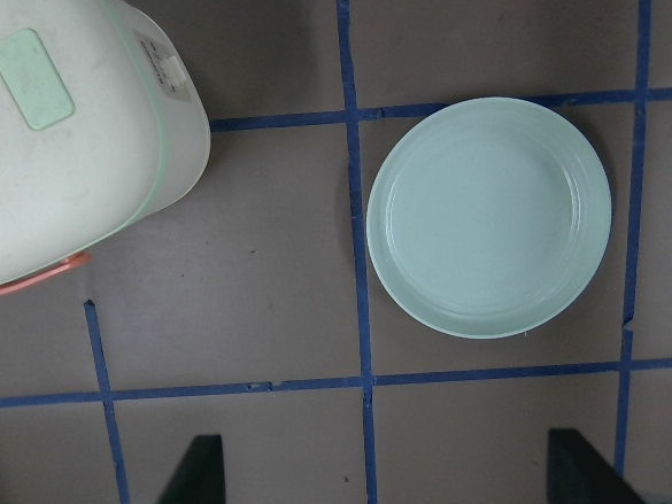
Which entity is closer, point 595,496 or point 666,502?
point 595,496

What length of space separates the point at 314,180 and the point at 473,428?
0.275 m

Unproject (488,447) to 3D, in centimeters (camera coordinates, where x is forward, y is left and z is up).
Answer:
(50.2, -14.5, -18.5)

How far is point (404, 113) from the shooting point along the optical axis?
0.433 m

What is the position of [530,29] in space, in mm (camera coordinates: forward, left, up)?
(414, -153, 176)

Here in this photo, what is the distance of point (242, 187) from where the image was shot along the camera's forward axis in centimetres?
45.2

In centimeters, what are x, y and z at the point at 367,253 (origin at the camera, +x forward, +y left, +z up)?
(46.2, -2.7, -0.1)

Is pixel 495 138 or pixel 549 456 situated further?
pixel 495 138

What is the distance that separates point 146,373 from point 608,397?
1.403ft

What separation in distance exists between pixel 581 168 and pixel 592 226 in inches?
1.95

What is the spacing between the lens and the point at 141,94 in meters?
0.286

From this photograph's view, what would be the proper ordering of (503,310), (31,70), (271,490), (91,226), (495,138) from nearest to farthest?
(31,70)
(91,226)
(495,138)
(503,310)
(271,490)

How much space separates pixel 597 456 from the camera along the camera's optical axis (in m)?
0.129

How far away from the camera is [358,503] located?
0.521 m

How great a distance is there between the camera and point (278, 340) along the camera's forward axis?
484 millimetres

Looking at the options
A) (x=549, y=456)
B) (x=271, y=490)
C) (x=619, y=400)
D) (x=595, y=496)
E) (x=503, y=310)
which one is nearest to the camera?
(x=595, y=496)

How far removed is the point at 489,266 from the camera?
450 millimetres

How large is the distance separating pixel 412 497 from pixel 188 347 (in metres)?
0.260

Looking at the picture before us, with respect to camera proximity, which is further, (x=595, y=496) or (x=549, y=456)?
(x=549, y=456)

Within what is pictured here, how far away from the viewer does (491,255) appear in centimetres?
44.8

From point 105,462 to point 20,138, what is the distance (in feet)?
1.217

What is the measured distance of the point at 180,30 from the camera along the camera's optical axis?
0.424 meters

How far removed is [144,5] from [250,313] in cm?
26.9
